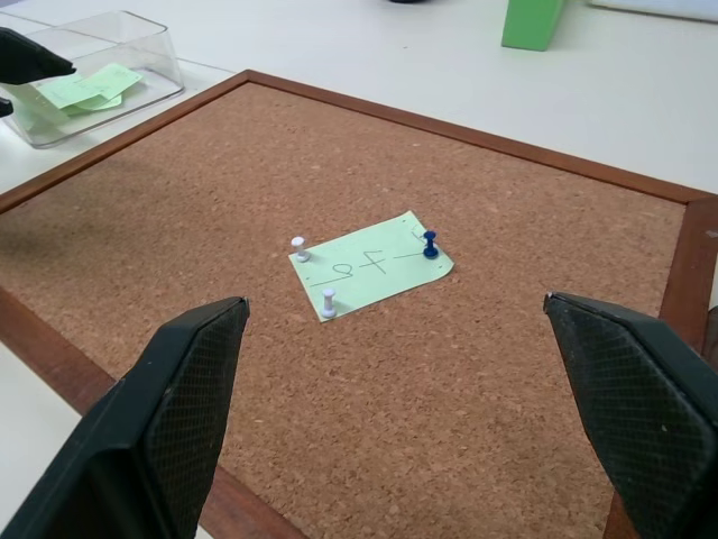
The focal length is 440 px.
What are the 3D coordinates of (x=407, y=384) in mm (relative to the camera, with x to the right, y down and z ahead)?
(22, 47, 180)

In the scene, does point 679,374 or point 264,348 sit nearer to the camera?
point 679,374

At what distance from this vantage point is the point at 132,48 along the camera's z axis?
39.7 cm

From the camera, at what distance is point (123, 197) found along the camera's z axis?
0.934ft

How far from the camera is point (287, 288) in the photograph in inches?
8.70

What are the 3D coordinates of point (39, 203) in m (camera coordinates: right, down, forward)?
(-0.206, -0.043, 0.286)

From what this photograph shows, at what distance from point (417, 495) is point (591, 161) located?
244mm

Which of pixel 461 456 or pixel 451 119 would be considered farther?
pixel 451 119

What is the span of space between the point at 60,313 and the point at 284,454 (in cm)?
14.1

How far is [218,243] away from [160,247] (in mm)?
33

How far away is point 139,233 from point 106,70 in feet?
0.777

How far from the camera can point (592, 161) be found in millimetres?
288

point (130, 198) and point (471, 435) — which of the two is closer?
point (471, 435)

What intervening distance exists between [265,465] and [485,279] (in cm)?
13.3

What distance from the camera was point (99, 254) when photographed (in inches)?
9.69

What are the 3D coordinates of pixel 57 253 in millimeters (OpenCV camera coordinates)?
(-170, -9, 250)

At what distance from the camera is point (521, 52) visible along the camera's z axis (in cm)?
44.7

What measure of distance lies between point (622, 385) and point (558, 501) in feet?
0.317

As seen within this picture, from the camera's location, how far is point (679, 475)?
6.1cm

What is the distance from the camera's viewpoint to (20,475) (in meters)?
0.179

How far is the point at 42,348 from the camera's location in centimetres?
20.4

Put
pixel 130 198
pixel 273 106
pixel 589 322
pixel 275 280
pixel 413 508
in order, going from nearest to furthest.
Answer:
1. pixel 589 322
2. pixel 413 508
3. pixel 275 280
4. pixel 130 198
5. pixel 273 106

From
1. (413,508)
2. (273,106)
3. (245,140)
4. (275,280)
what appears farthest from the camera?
(273,106)
